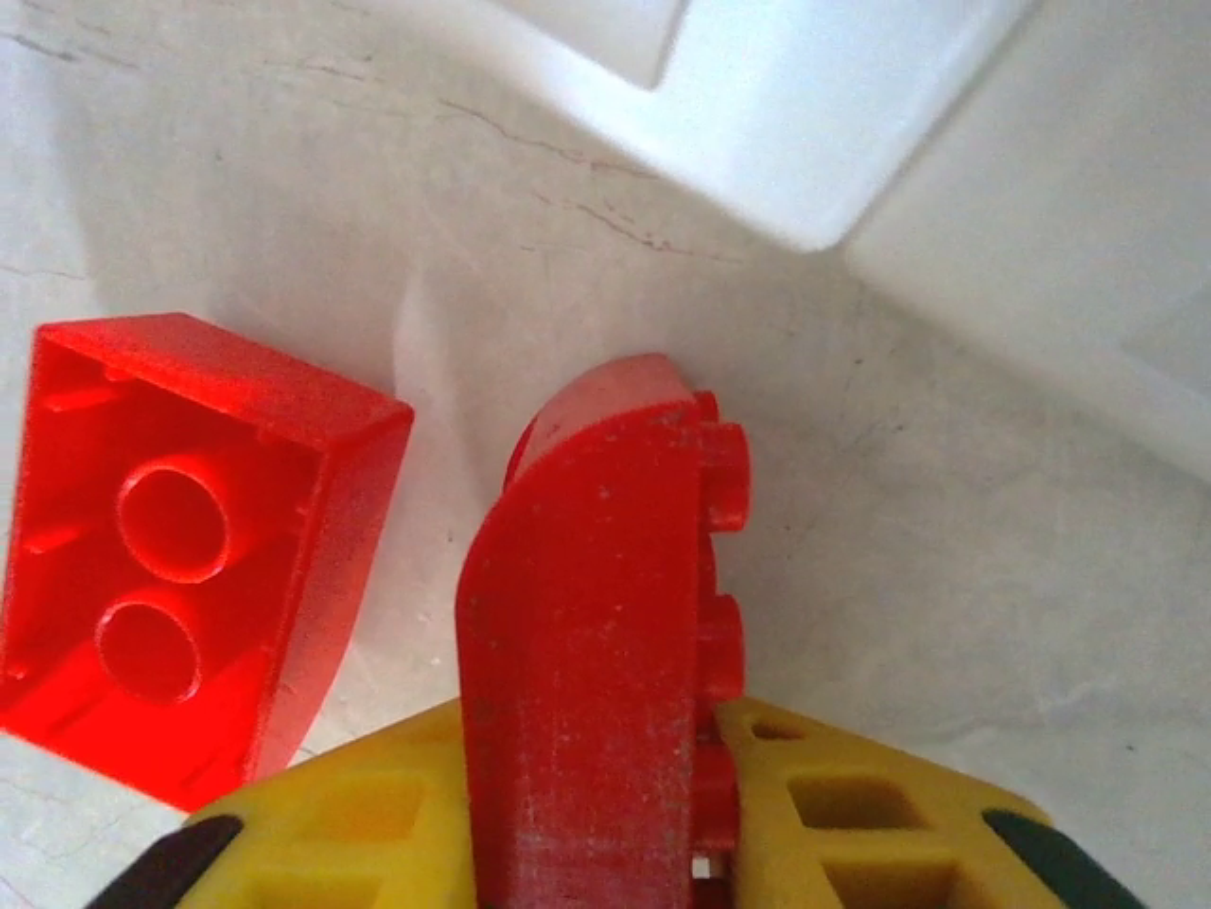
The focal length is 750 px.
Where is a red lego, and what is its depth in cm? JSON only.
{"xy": [209, 478], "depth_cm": 7.2}
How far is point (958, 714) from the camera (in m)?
0.089
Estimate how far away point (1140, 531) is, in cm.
8.0
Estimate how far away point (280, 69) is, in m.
0.083
